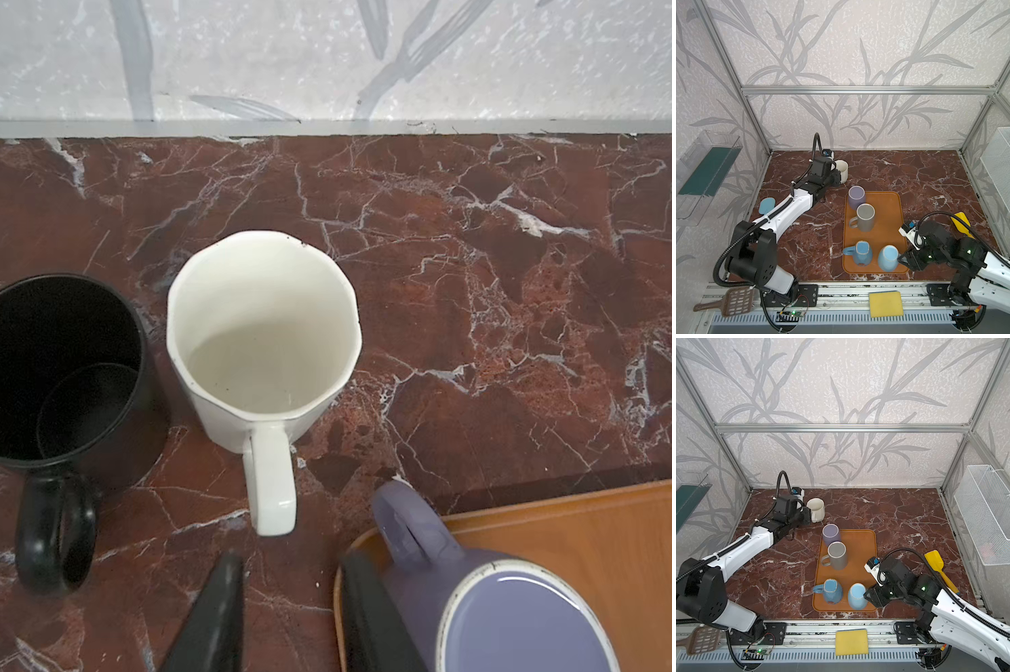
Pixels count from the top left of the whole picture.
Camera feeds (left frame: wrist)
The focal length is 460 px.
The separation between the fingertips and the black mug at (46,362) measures 21.2 cm.
